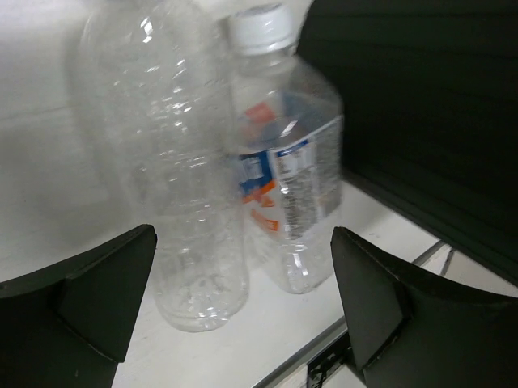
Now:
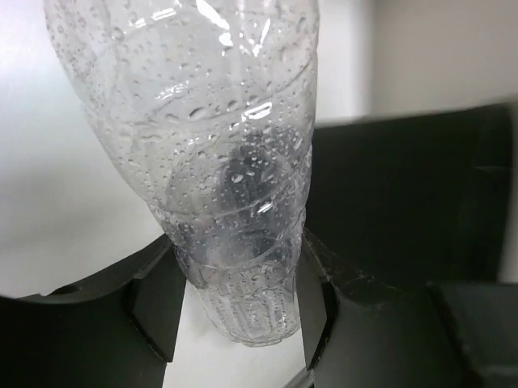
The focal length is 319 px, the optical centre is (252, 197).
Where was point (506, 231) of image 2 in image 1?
out of view
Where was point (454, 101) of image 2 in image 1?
out of view
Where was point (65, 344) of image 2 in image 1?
on the gripper
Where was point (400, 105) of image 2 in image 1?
out of view
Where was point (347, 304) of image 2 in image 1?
on the gripper
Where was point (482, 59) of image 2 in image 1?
out of view
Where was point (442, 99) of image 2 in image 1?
out of view
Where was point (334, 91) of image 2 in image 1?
out of view
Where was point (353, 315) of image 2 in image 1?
on the gripper
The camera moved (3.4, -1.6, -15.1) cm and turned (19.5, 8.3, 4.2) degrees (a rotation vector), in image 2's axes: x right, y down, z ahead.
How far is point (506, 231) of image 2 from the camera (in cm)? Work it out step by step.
Match in image 1: out of view, so can't triangulate
Depth by eye ~ 35.0 cm
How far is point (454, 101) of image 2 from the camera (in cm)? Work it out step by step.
Match in image 1: out of view, so can't triangulate
Depth by eye ~ 54.6 cm
